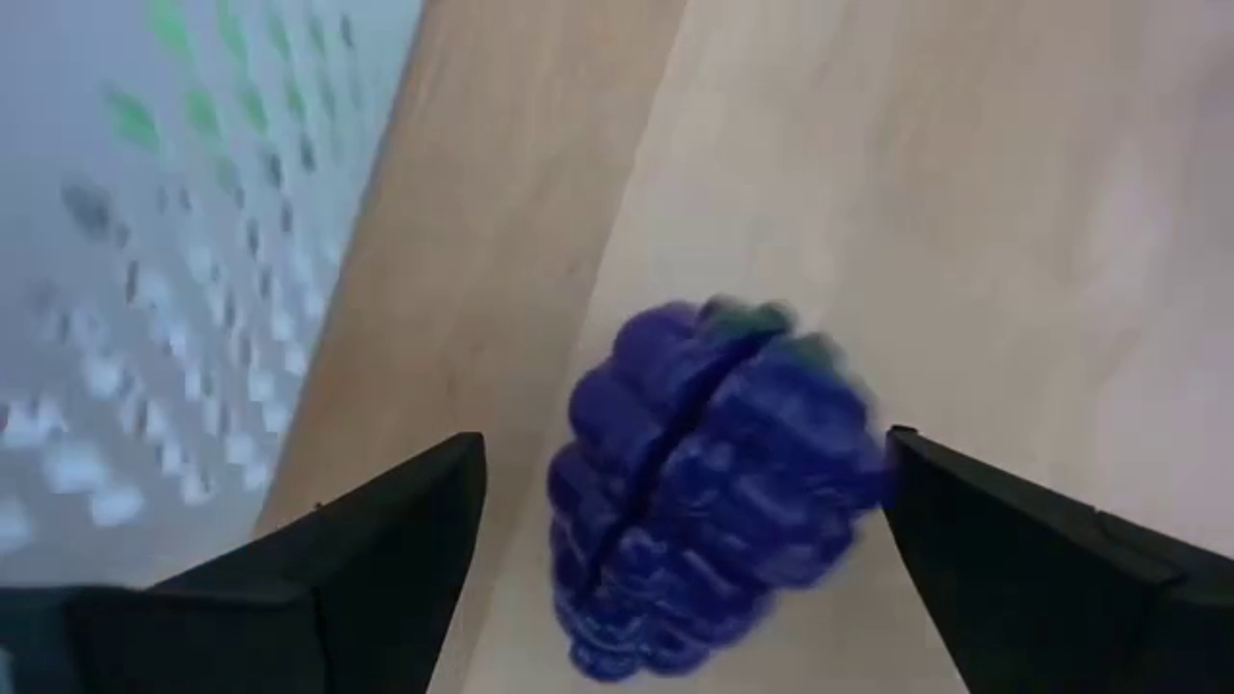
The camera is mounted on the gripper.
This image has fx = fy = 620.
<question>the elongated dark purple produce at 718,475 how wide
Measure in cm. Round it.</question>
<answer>6 cm</answer>
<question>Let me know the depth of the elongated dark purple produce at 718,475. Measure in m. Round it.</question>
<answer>0.09 m</answer>
